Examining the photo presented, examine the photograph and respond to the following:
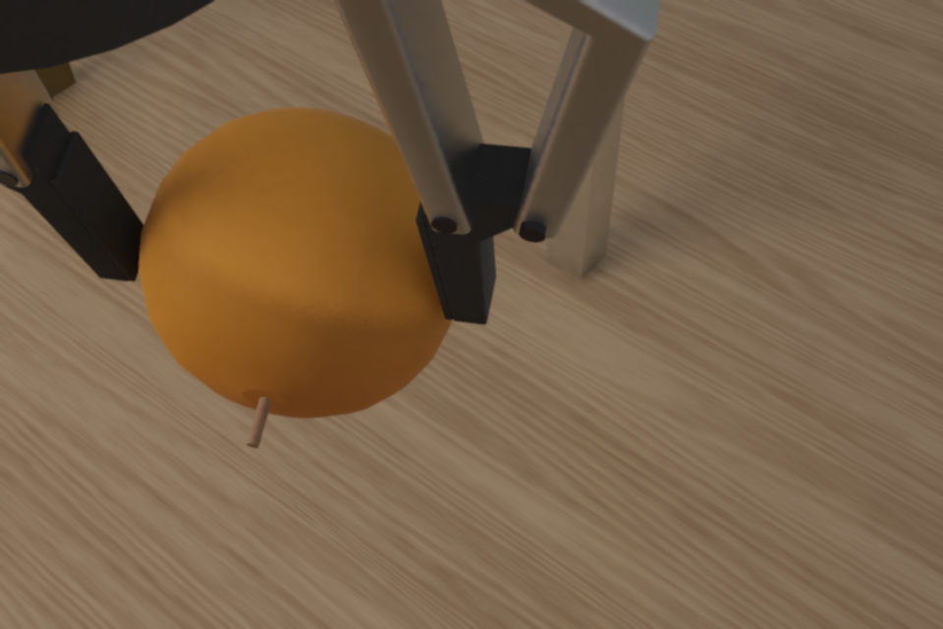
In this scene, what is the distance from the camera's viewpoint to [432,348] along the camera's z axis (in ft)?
0.789

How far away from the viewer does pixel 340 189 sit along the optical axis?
0.719 ft

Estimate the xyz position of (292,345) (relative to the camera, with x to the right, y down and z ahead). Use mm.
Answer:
(-34, 6, 220)

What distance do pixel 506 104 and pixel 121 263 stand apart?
1.614 metres

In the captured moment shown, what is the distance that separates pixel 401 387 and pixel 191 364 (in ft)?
0.144

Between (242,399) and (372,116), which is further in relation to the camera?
(372,116)

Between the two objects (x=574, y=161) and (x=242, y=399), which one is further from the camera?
(x=242, y=399)

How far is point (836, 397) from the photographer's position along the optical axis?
1443mm

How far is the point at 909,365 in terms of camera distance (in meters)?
1.475

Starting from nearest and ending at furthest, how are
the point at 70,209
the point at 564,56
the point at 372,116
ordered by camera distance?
the point at 564,56, the point at 70,209, the point at 372,116

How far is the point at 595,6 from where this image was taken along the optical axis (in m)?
0.140

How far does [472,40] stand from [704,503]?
0.935 metres

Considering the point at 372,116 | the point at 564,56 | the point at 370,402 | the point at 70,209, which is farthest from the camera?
the point at 372,116

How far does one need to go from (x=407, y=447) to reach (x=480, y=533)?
0.148 m

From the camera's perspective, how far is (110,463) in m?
1.388

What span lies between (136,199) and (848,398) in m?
1.036

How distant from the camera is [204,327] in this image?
222 millimetres

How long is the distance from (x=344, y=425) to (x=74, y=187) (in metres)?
1.217

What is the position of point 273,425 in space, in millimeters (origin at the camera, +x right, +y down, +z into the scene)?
(-246, 137, 1423)

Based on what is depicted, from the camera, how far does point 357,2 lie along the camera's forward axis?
0.146m

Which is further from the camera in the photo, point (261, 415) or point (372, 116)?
point (372, 116)

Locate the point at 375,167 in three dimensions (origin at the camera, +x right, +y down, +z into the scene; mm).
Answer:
(-19, -29, 226)

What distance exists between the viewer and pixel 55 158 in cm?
21.3
